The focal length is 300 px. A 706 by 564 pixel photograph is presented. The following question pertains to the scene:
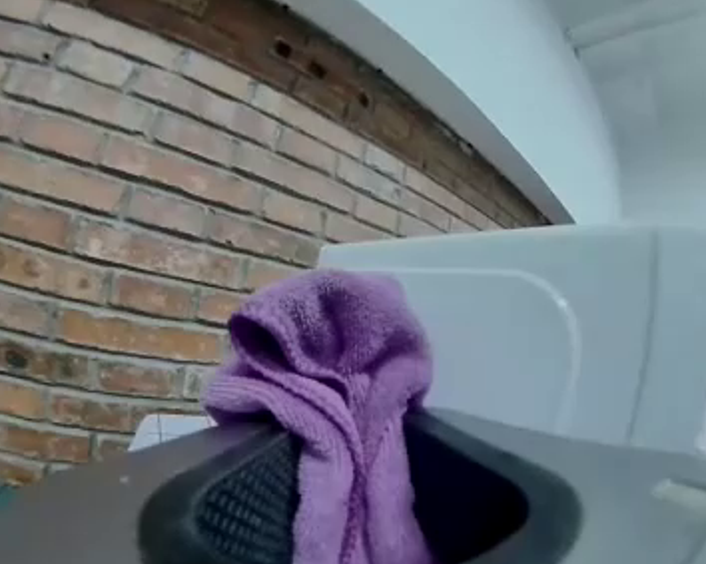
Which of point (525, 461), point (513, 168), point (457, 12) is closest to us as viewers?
point (525, 461)

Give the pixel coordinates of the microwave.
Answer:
(603, 331)

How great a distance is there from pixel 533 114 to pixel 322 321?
1058 mm

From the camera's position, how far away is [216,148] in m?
0.408

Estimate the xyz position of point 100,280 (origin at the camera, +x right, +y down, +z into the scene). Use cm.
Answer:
(-33.2, 0.2, 32.8)

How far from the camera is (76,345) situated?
0.310m

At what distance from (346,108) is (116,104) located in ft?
1.329

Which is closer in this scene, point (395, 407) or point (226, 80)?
point (395, 407)

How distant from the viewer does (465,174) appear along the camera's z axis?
2.604ft

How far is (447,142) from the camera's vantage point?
0.741 meters

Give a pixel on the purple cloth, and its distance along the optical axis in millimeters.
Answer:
(338, 431), 98 millimeters

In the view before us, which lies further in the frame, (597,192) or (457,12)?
(597,192)

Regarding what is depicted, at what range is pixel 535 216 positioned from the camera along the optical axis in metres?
1.117

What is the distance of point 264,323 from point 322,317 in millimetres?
20

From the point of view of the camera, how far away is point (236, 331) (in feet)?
0.331

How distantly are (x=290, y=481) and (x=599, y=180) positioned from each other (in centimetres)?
211.0

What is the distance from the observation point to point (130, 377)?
0.353 meters

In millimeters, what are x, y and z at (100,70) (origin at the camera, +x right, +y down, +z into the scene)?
(-358, -294, 290)

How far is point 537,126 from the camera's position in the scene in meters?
0.808
